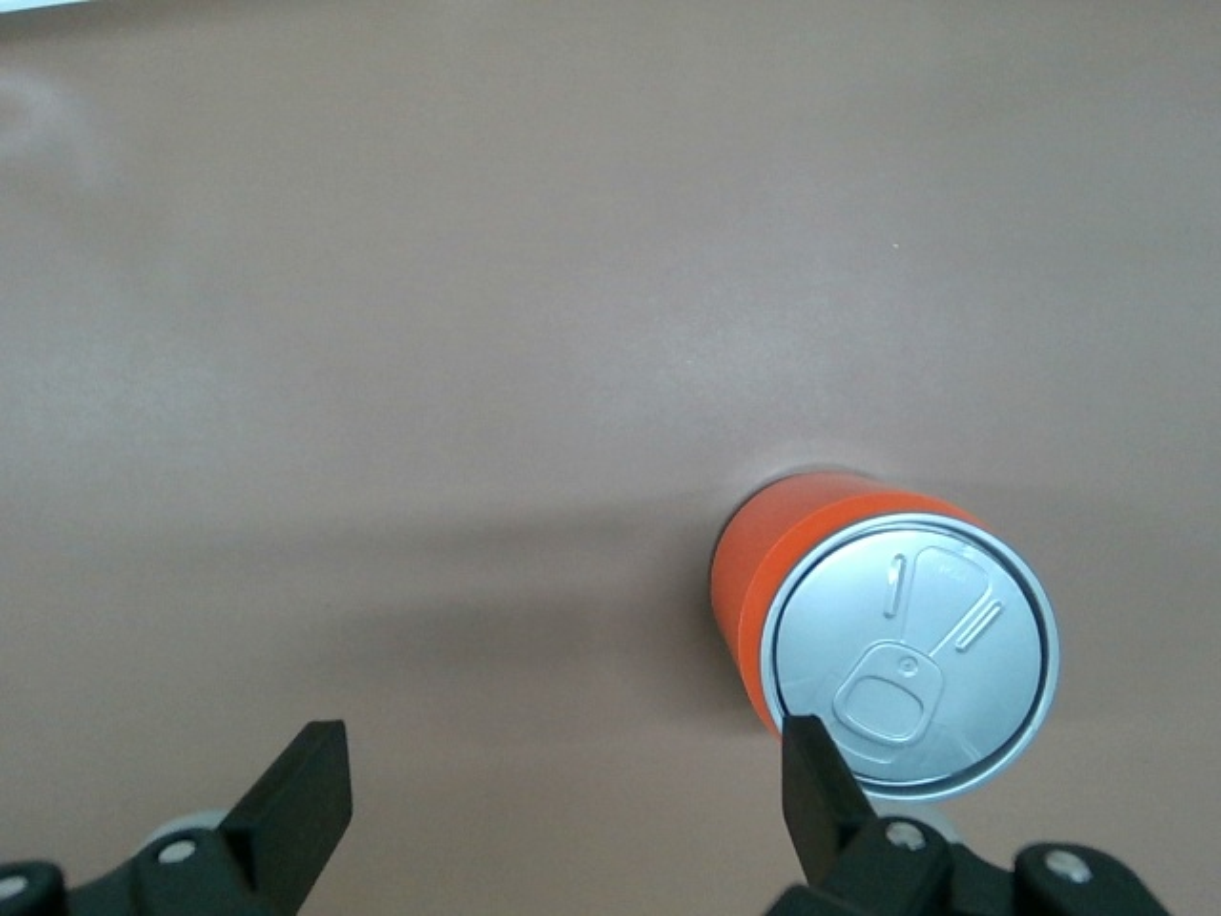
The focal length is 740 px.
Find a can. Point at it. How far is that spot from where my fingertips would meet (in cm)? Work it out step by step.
Where the fingertips would meet: pixel (566, 729), depth: about 16.4 cm
Can: pixel (874, 615), depth: about 40.8 cm
Forward = object depth - fingertip depth = 40.8 - 16.4 = 24.4 cm
Right of the fingertips: about 15.5 cm
Down from the fingertips: about 2.6 cm
Distance = sqrt(forward^2 + right^2 + down^2) = sqrt(24.4^2 + 15.5^2 + 2.6^2) = 29.0 cm
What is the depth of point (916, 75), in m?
0.58
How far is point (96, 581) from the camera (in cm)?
63.4
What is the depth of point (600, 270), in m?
0.60
